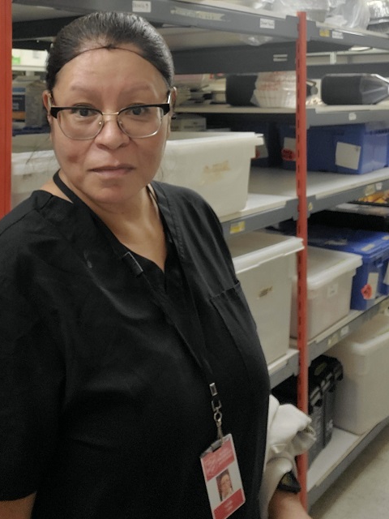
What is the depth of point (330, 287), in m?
2.719
